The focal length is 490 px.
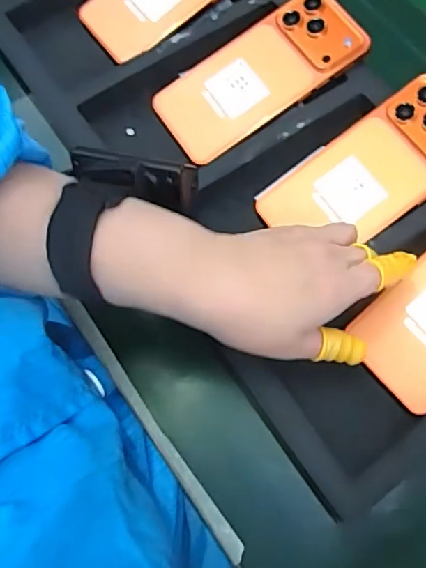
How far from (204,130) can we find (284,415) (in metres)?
0.227

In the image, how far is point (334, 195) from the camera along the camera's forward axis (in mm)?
347

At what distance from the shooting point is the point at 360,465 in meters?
0.278

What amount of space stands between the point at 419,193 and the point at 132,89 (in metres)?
0.237

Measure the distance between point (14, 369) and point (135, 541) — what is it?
3.90 inches

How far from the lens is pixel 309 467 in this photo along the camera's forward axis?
28.5 centimetres

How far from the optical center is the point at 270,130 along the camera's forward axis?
0.373 meters

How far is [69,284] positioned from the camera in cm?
26.6

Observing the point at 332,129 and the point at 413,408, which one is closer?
the point at 413,408

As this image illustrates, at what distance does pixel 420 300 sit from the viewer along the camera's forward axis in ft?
1.005

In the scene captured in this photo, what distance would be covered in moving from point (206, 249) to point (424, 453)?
180 millimetres

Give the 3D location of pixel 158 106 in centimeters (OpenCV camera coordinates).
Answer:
(-3.8, -13.7, 41.0)

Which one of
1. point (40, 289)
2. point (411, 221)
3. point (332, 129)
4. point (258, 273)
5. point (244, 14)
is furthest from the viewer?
point (244, 14)

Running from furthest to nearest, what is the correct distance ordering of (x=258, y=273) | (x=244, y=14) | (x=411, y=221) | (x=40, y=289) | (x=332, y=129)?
1. (x=244, y=14)
2. (x=332, y=129)
3. (x=411, y=221)
4. (x=40, y=289)
5. (x=258, y=273)

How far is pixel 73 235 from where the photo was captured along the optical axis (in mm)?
262

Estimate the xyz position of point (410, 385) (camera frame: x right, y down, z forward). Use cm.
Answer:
(12.6, 6.5, 29.1)

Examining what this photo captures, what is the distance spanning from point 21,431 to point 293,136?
26.5 cm

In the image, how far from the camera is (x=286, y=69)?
0.386m

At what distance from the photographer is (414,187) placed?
331 mm

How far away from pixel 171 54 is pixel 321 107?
0.132 meters

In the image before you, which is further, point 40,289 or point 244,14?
point 244,14

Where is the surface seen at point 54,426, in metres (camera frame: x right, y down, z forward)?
(-0.075, 0.071, 0.253)

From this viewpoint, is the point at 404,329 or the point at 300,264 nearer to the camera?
the point at 300,264
